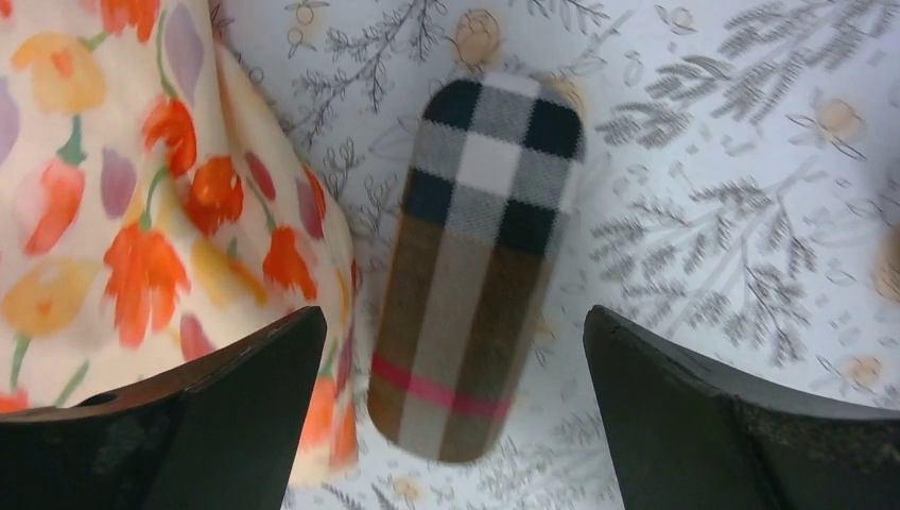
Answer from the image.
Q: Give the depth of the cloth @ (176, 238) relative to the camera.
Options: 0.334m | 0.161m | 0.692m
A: 0.161m
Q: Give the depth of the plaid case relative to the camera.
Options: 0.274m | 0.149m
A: 0.149m
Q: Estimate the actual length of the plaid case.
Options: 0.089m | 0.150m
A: 0.150m
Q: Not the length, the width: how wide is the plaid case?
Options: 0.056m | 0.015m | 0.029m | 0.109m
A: 0.056m
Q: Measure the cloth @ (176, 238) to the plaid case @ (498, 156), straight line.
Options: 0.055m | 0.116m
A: 0.116m
